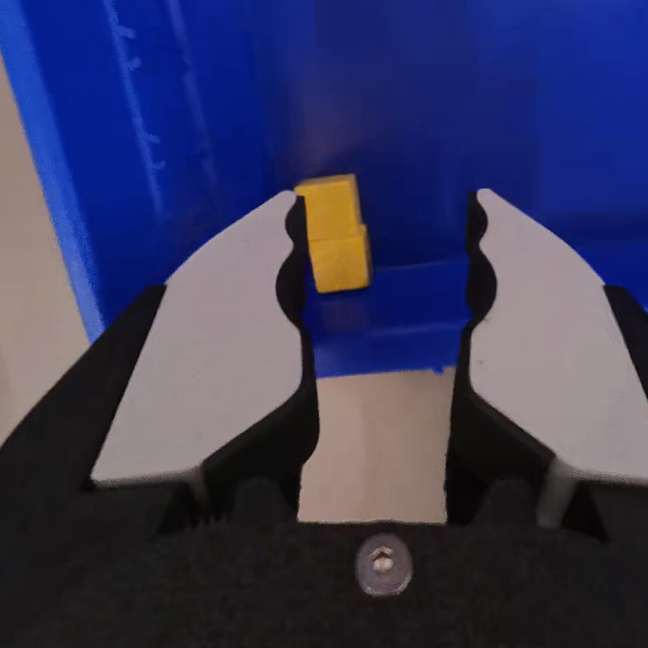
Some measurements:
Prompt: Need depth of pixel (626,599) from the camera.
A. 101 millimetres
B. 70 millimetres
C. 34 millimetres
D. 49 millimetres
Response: D

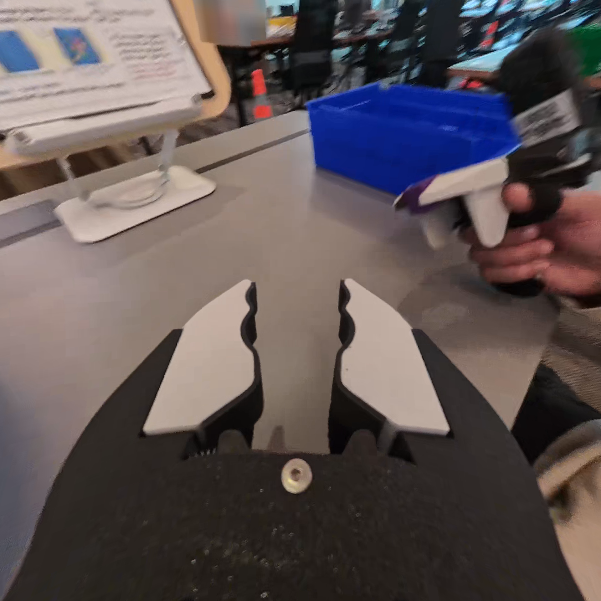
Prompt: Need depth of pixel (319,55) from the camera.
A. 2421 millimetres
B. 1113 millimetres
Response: A

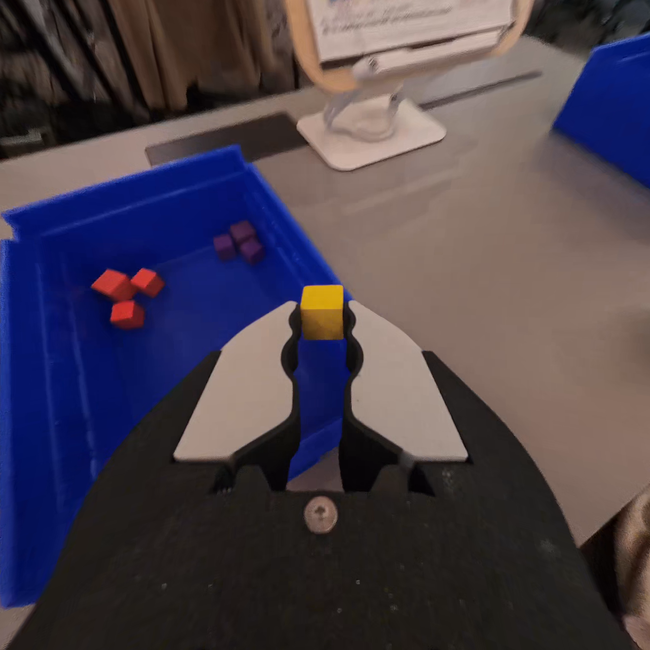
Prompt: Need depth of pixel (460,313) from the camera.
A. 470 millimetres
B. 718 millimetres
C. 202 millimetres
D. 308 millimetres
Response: D

